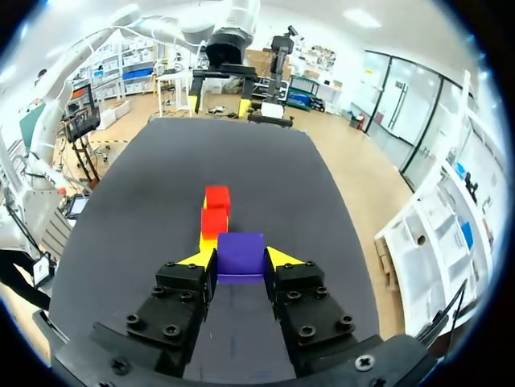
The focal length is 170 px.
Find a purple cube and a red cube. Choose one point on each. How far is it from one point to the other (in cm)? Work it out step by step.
Purple cube: at (240, 251), depth ≈ 11.0 cm
Red cube: at (215, 221), depth ≈ 19.1 cm
Gap across the image ≈ 3.2 cm
Depth gap = 19.1 - 11.0 = 8.1 cm
Straight-line distance = √(gap across the image² + depth gap²) = √(3.2² + 8.1²) = 8.7 cm
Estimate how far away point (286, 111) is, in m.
3.27
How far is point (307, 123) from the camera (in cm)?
295.5
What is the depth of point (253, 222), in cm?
33.9
